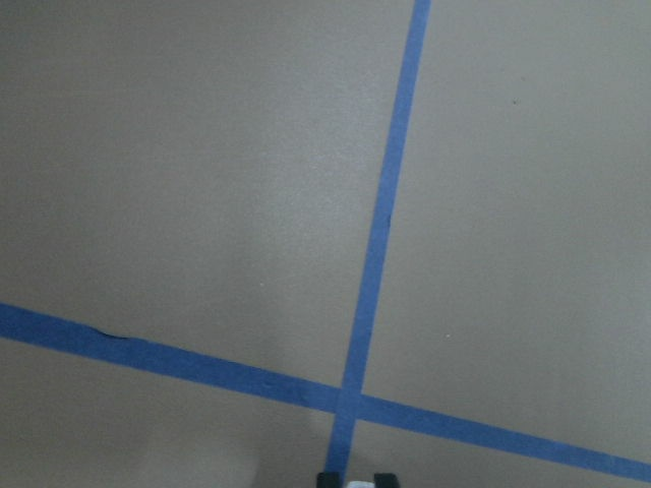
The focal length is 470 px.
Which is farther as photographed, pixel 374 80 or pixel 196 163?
pixel 374 80

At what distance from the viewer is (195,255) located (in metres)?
0.181

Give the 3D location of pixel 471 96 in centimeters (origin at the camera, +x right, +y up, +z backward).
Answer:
(8.2, 8.4, -26.6)

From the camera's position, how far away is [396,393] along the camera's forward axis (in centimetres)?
20.7

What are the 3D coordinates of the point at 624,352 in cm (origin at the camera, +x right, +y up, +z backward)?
(17.8, -6.4, -28.1)

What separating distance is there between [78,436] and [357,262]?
0.124m

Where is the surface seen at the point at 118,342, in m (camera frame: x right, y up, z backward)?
(-0.072, -0.033, -0.163)

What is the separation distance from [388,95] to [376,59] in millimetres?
19

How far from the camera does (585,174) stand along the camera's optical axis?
298 millimetres

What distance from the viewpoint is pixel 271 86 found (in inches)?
8.24

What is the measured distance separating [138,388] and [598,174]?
0.966 feet

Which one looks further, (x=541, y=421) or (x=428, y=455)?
(x=541, y=421)

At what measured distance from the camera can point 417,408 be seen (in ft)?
0.691

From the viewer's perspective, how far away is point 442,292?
230 mm

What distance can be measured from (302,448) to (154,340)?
7.1cm

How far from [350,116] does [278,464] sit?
15.5 centimetres

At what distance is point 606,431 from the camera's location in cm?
26.2

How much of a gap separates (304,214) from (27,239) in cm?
10.3

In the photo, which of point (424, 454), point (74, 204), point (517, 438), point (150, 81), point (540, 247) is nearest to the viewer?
point (74, 204)

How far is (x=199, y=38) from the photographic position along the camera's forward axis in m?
0.199

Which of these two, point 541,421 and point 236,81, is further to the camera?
point 541,421

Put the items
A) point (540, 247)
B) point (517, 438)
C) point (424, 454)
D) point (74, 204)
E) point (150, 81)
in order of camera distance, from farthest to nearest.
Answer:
1. point (540, 247)
2. point (517, 438)
3. point (424, 454)
4. point (150, 81)
5. point (74, 204)

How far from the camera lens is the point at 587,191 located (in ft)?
0.969
